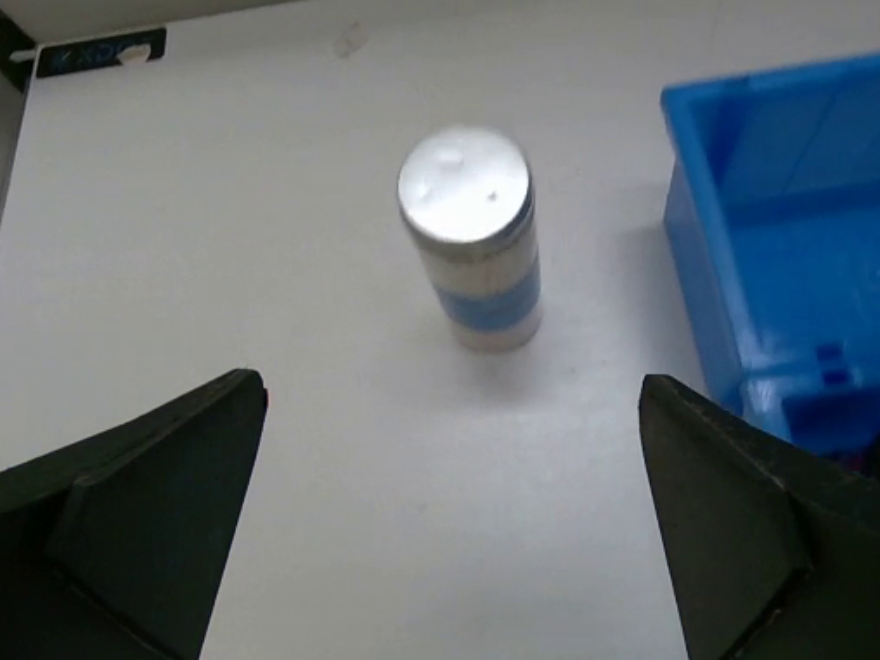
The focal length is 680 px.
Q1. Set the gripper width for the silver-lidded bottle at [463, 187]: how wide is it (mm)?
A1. 54 millimetres.

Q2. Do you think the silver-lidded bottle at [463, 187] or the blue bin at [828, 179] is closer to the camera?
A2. The silver-lidded bottle.

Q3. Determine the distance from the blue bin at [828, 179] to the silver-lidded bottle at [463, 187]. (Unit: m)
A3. 0.256 metres.

